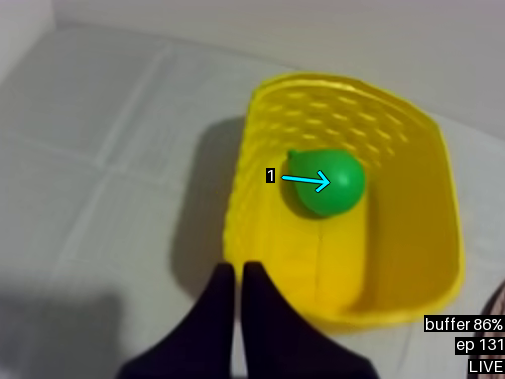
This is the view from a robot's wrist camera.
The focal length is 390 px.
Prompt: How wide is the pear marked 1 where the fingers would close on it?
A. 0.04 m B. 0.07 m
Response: B.

